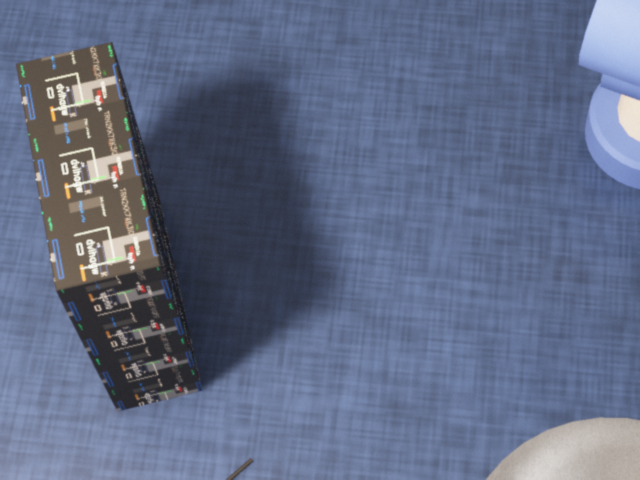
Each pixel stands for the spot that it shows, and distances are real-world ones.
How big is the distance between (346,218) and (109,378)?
0.760 ft

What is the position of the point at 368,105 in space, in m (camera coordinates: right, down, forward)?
(0.039, -0.108, 1.107)

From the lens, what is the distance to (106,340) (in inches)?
34.95

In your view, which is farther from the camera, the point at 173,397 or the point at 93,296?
the point at 173,397

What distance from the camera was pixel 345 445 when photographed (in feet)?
3.215

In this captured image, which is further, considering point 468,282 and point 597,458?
point 468,282

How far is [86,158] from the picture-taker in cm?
85.0

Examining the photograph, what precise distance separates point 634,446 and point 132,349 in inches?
13.87

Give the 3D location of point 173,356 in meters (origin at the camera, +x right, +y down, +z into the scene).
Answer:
(-0.099, 0.079, 0.936)

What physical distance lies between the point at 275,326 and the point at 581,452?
9.43 inches

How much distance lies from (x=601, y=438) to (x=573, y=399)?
0.040m

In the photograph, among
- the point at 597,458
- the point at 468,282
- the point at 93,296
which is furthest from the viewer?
the point at 468,282

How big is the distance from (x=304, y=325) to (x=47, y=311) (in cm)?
19.4

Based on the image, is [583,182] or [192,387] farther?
[583,182]

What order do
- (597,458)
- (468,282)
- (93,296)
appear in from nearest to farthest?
(93,296)
(597,458)
(468,282)

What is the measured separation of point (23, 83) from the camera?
2.878ft

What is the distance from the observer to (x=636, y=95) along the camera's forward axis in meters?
0.981

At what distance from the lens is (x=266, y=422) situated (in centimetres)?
99.0

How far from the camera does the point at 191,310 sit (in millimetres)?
1032

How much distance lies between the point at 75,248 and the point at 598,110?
1.445 ft

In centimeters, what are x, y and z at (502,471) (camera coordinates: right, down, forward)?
(12.6, 15.9, 94.9)

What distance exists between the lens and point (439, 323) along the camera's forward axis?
3.344 ft

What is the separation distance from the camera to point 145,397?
0.987 m
